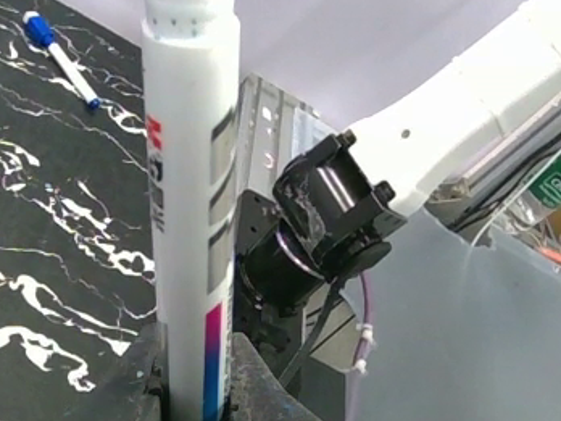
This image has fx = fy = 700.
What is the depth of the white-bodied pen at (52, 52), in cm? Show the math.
Actual span ≈ 10.7 cm
Edges: (26, 13), (91, 109)
Span in the image = √((91 − 26)² + (109 − 13)²) = 116 px
Depth = focal length × actual span / span in the image = 700 × 10.7 / 116 = 64.6 cm
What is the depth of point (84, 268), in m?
0.496
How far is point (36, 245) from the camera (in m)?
0.486
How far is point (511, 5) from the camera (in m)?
0.685
